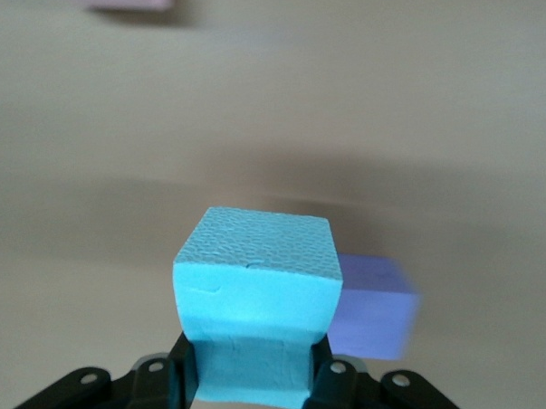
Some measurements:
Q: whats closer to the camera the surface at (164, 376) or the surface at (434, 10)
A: Should be the surface at (164, 376).
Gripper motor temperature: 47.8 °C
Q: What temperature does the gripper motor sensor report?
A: 47.8 °C
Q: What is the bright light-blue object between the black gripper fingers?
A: It is a block that looks like it is made of foam.
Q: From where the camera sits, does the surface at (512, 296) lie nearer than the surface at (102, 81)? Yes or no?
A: no
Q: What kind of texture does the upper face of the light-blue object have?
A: A bumpy, pebbled texture
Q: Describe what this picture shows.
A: A black robot gripper is around a light-blue block, with a purple block behind it and part of a pale pinkish object at the top edge, over a plain greyish surface.
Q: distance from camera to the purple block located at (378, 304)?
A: Estimated at 25.0 cm.
